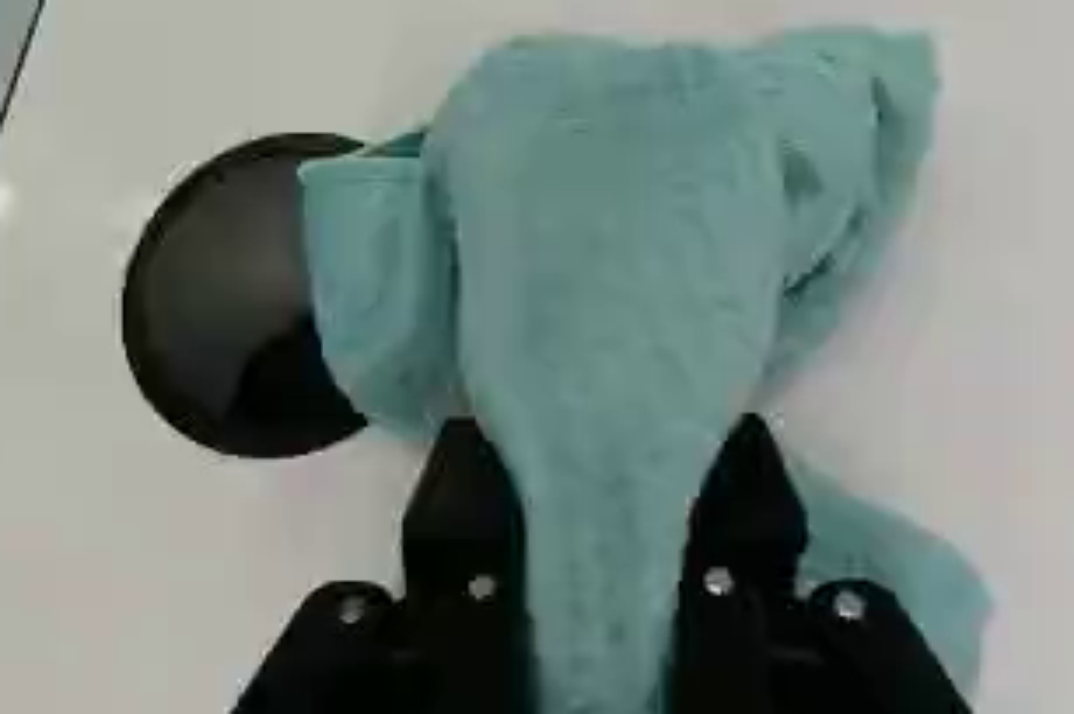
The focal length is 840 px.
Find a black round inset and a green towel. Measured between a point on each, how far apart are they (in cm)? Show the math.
Black round inset: at (222, 341), depth ≈ 22.1 cm
Green towel: at (617, 236), depth ≈ 13.2 cm
Offset across the image ≈ 10.5 cm
Depth offset = 22.1 - 13.2 = 8.9 cm
Distance = √(offset across the image² + depth offset²) = √(10.5² + 8.9²) = 13.8 cm
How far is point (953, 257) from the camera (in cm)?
21.7
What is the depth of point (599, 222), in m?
0.133
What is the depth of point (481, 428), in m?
0.129
